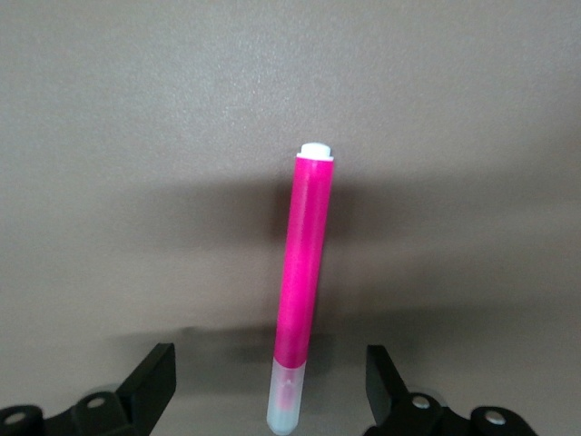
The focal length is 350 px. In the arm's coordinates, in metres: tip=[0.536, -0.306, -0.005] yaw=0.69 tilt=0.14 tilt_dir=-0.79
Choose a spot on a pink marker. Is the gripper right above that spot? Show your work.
Pink marker: at (303, 262)
Spot straight below the gripper: (271, 355)
Error right in the image ~ 0.015 m
Error up in the image ~ 0.050 m
Image right, in the arm's axes = (cos(yaw), sin(yaw)) = (cos(0.69), sin(0.69)) = (0.771, 0.637)
Image up, in the arm's axes = (-sin(yaw), cos(yaw)) = (-0.637, 0.771)
Move = error right * image right + error up * image up = 0.015 * (0.771, 0.637) + 0.050 * (-0.637, 0.771) = (-0.020, 0.048) m
Goal = tip + move = (0.536, -0.306) + (-0.020, 0.048) = (0.516, -0.258) m
Distance to move = sqrt((-0.020)**2 + 0.048**2) = 0.052 m
Lined up (within 0.02 m)? 0.052 >= 0.02, so no
